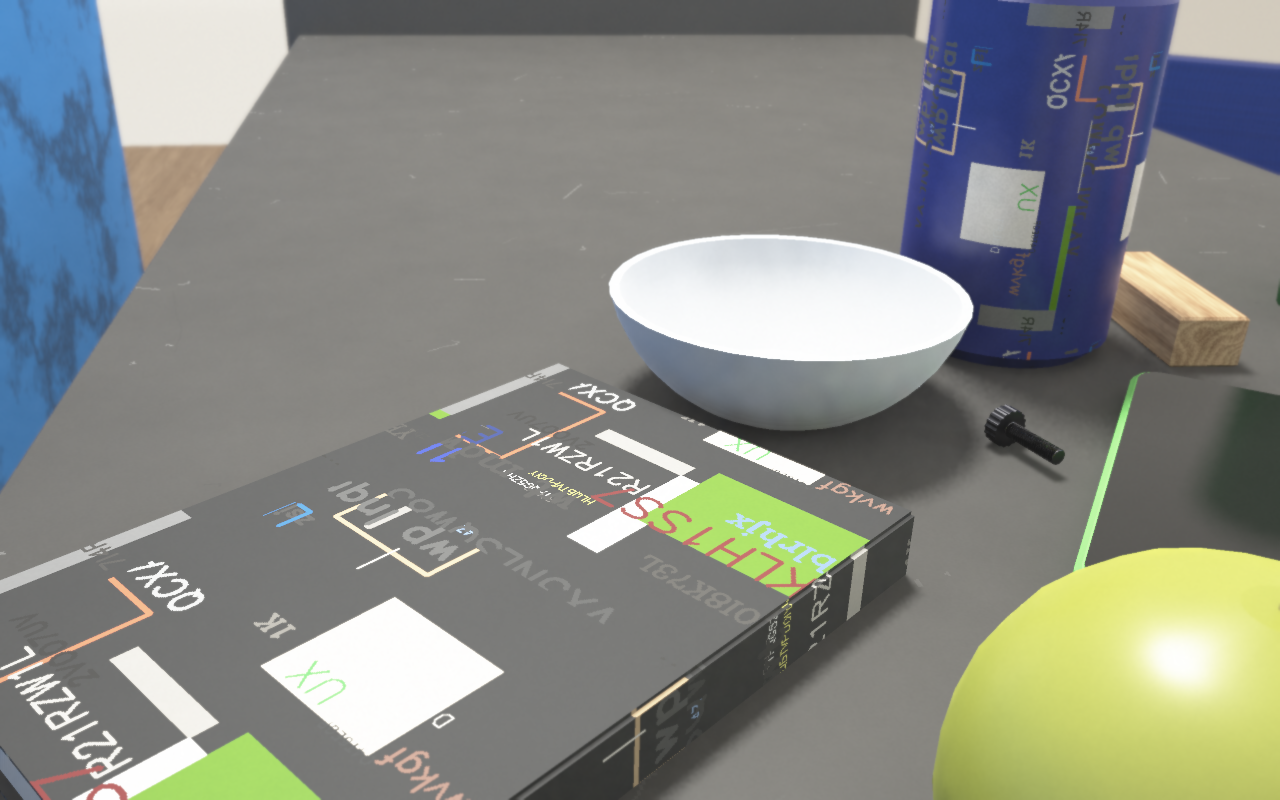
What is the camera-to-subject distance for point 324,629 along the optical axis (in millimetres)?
224

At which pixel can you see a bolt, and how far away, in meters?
[1013, 431], 0.334 meters

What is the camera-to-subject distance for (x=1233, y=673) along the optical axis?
0.445 feet

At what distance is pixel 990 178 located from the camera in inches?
14.35

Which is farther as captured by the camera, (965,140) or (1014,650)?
(965,140)

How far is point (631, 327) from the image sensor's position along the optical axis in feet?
1.09

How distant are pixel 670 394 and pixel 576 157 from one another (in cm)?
32.2

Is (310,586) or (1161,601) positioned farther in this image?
(310,586)

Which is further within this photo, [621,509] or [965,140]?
[965,140]

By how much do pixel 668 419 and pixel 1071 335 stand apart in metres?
0.16

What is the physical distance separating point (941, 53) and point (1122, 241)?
0.290 feet

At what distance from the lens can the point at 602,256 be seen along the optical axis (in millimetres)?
493

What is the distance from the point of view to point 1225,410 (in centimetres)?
34.7

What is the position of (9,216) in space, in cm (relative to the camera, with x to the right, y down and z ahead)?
(-44.4, -12.9, 79.5)

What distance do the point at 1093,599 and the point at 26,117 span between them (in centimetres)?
89.0

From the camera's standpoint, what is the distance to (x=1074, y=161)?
356mm

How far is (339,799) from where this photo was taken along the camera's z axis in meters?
0.18

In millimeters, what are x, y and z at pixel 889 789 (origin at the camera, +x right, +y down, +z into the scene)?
(47, 73, 213)
